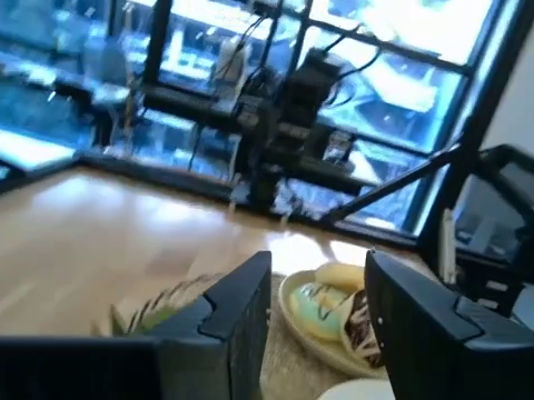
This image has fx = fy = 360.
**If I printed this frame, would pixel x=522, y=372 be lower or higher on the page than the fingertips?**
lower

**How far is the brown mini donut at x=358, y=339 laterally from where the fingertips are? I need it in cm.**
right 6.2

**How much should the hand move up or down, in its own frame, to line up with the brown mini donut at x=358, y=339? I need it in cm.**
down 20.6

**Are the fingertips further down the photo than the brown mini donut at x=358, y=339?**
no

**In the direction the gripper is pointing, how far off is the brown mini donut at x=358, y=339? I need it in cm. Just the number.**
20.8

